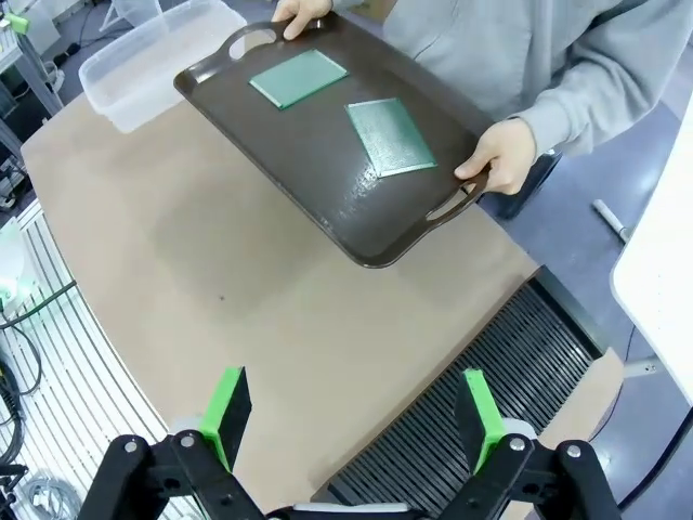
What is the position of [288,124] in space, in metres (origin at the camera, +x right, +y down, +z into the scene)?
(-0.073, -0.178, 0.458)

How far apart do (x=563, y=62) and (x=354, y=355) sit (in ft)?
1.772

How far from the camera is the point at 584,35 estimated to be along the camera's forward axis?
0.414m

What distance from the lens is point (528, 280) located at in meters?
0.562

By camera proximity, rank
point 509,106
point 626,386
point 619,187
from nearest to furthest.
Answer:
point 509,106 < point 626,386 < point 619,187

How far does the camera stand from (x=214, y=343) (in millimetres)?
534

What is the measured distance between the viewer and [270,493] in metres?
0.471

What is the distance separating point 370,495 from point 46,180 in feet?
2.662

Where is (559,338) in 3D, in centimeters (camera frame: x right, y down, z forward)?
(33.3, 11.1, 54.3)

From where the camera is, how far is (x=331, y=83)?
0.491 metres

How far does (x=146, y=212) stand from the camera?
0.593m

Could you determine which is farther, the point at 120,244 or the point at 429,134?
the point at 120,244

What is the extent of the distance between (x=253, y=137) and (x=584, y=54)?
19.00 inches

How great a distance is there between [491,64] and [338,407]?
558mm

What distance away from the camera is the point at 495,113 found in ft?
1.939

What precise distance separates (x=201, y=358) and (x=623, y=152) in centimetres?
237.9

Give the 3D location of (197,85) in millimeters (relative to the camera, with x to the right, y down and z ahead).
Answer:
(-208, -254, 474)

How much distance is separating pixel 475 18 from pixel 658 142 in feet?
7.843

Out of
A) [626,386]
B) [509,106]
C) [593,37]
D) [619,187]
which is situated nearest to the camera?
[593,37]

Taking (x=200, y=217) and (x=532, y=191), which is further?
(x=532, y=191)

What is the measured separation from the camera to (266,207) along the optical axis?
0.608m

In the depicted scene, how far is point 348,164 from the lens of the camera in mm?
442

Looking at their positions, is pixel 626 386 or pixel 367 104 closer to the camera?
pixel 367 104
